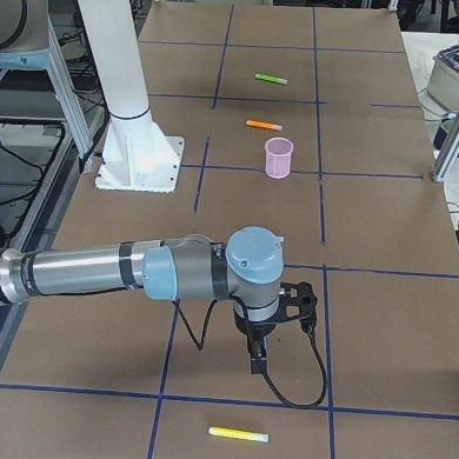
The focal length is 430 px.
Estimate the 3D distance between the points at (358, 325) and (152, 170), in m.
0.832
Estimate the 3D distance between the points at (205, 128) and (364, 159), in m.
0.585
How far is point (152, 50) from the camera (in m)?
1.926
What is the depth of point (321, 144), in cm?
155.4
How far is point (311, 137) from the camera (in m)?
1.580
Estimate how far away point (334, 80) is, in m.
1.786
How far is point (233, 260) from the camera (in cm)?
57.1
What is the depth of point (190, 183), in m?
1.442
